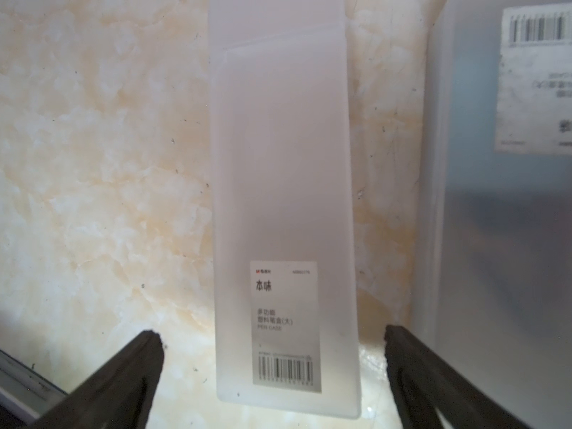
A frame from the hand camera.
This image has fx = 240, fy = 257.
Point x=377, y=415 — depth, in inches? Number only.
5.2

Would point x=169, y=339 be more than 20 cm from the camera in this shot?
No

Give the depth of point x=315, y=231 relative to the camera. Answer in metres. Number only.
0.110

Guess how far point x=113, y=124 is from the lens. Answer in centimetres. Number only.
16.1

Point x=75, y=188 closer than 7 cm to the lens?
No

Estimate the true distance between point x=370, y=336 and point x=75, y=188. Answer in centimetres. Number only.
21.7

